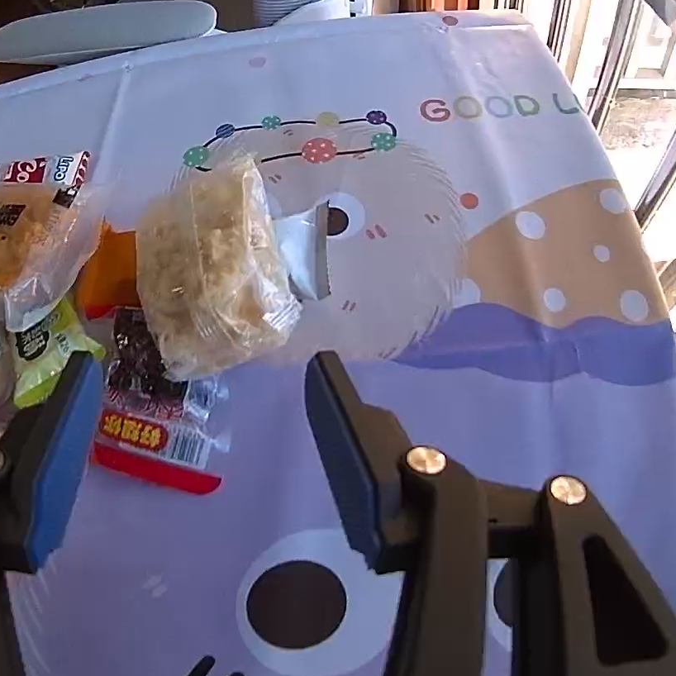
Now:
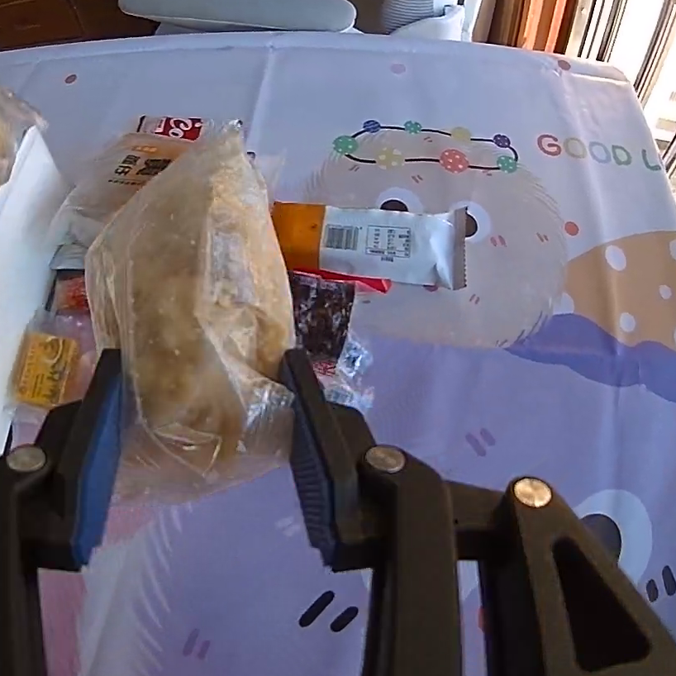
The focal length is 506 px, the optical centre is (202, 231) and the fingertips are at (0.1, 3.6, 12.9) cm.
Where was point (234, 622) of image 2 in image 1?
out of view
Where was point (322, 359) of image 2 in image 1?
[164, 401]
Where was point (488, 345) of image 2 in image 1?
[370, 358]
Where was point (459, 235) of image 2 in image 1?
[320, 234]
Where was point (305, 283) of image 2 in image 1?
[135, 319]
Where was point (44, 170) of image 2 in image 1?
out of view
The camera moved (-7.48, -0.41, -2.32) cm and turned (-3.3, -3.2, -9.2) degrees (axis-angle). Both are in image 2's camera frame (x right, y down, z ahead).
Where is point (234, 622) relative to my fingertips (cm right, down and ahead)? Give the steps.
Same point in image 1: out of view, so can't triangulate
Estimated depth ~ 18.7 cm
Right of the camera ~ 1.5 cm
Down from the camera ~ 18.6 cm
From the fingertips = (right, down, depth) - fingertips = (1.5, 18.6, 18.7) - (0.1, 3.6, 12.9) = (1.4, 15.0, 5.8) cm
Is that point where the fingertips would close? no
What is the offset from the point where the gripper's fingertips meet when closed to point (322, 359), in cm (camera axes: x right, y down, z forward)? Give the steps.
Same point in image 1: (164, 401)
Lens distortion: small
With the camera's turn undone = (164, 401) rotated by (3.3, 3.2, 9.2) degrees = (169, 363)
Shift in x = 169 - 322 = -153 px
Pixels from centre = 169 - 202 = -33 px
Depth = (focal length * move right - pixels from centre * move ahead) / shift = (506 * (-7.48) - (-33) * (-2.32)) / (-153) = (-3784.88 - 76.56) / (-153) = -3861.44 / (-153) = 25.2 cm
Right of the camera ~ 6.2 cm
Down from the camera ~ 6.6 cm
From the fingertips = (right, down, depth) - fingertips = (6.2, 6.6, 25.2) - (0.1, 3.6, 12.9) = (6.1, 3.0, 12.3) cm
Is that point where the fingertips would close? no
